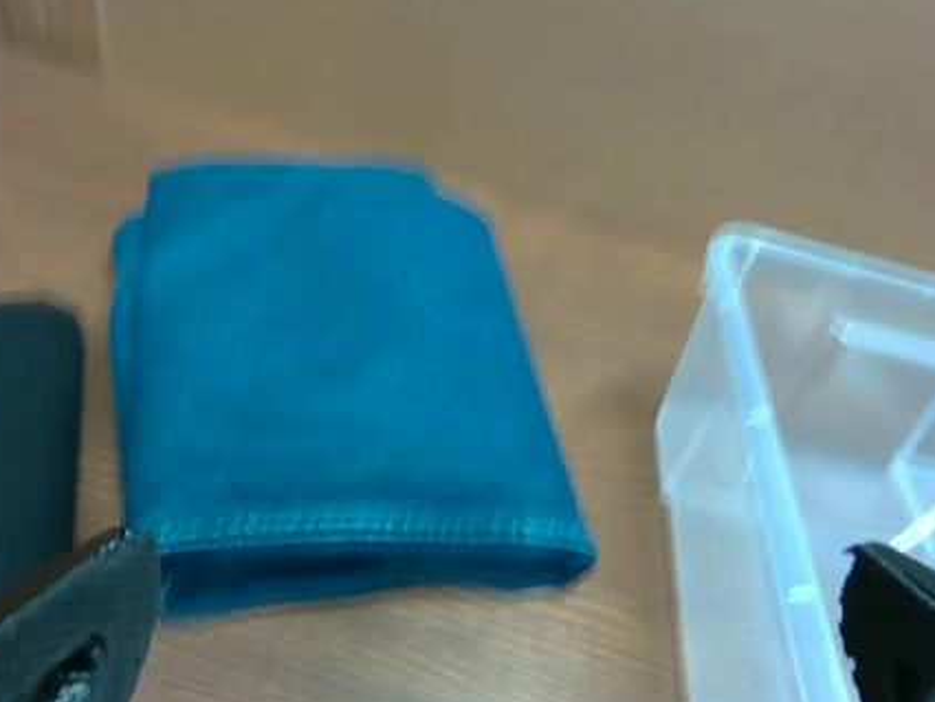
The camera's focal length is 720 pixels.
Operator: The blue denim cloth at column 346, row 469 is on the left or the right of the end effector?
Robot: left
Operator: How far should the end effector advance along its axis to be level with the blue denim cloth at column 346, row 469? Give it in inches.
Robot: 7.3
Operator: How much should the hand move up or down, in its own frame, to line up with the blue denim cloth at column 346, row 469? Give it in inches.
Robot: 5.1 down
